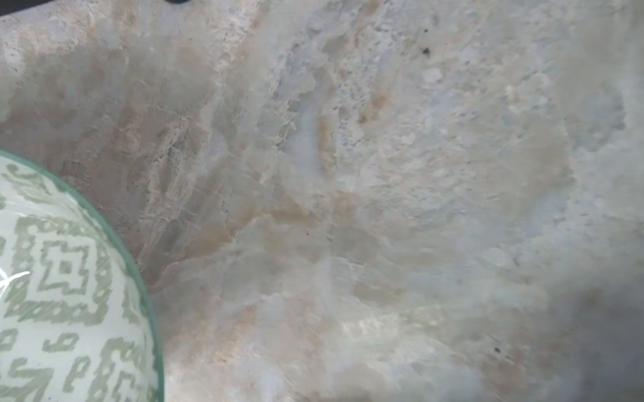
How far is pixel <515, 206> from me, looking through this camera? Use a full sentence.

The z-distance from the camera to pixel <515, 206> is 16.8 cm.

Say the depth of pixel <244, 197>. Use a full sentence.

Pixel <244, 197> is at a depth of 15.3 cm.

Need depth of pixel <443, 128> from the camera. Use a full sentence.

The scene depth at pixel <443, 128> is 16.4 cm.

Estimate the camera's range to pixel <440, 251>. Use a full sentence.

The distance from the camera to pixel <440, 251> is 16.4 cm.

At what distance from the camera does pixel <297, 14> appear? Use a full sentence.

From the lens, pixel <297, 14> is about 15.7 cm away.

